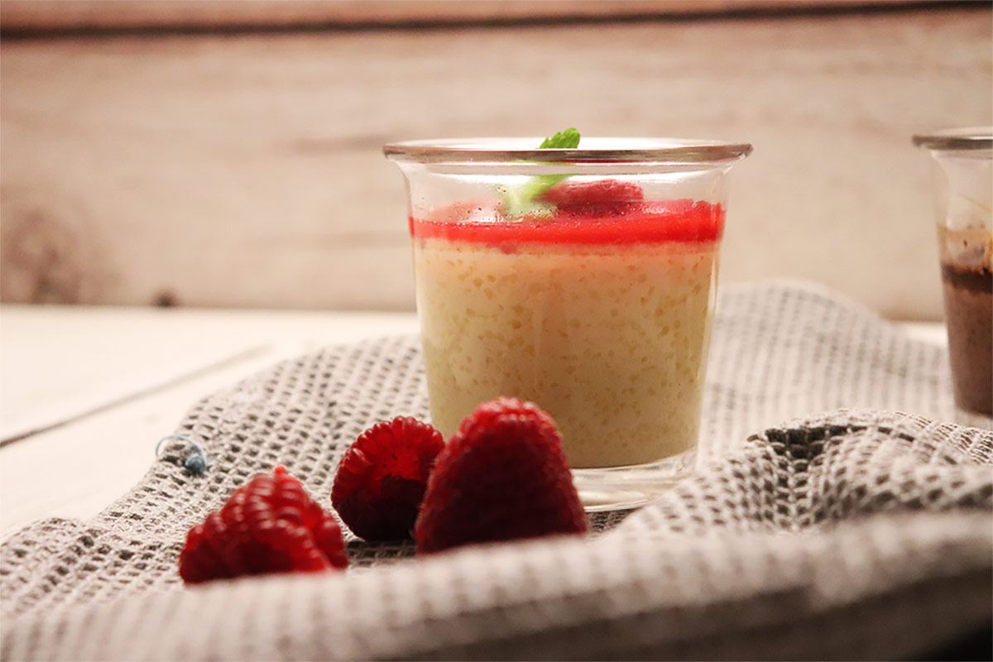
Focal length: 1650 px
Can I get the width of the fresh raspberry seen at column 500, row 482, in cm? 2.2
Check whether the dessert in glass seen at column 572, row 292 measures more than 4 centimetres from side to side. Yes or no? yes
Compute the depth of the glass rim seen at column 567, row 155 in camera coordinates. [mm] 291
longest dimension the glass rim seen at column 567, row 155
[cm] 6.7
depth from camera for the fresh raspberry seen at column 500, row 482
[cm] 26.3
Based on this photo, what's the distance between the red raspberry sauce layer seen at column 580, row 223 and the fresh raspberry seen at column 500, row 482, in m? 0.061
